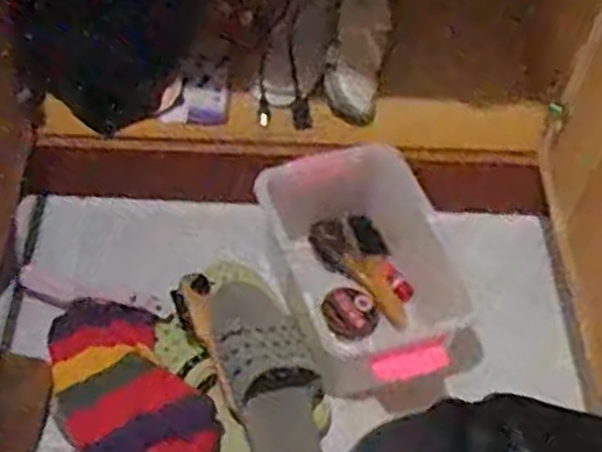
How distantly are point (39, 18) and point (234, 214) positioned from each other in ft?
1.33

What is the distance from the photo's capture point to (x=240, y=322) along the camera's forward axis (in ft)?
3.06

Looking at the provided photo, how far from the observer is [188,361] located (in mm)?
984

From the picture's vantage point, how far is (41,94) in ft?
3.38

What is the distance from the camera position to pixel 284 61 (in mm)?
1136

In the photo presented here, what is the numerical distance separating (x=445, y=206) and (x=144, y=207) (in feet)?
1.34

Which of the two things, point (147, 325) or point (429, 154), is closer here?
point (147, 325)

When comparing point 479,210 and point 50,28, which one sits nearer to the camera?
point 50,28

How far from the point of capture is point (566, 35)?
108.3cm

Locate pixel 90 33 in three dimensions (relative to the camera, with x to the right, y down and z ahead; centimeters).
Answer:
(-26.6, -24.3, 105.0)

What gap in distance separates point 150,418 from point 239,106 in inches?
17.52

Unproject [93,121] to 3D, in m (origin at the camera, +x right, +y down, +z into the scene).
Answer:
(-0.284, -0.143, 1.133)

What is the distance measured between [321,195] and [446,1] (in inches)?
10.93

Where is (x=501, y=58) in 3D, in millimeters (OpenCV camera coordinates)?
(243, -205, 1115)

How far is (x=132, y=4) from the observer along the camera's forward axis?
3.510 feet

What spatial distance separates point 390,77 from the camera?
44.92 inches

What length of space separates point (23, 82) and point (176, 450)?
481 mm

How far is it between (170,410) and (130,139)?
391mm

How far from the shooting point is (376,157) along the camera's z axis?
1.13 meters

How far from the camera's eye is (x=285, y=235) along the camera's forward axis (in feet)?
3.51

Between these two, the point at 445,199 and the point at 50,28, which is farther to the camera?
the point at 445,199
